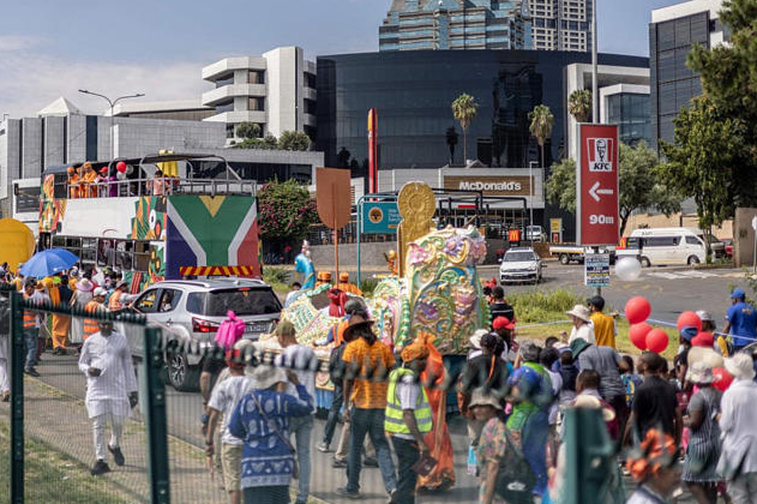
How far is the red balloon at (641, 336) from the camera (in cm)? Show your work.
Edges: (641, 322), (642, 350)
Physical span ≈ 34.6 cm
Span in pixels = √((642 - 641)² + (350 - 322)²) = 28 px
Focal length ≈ 910 px
Distance from the camera = focal length × physical span / span in pixels = 910 × 34.6 / 28 = 1124.5 cm
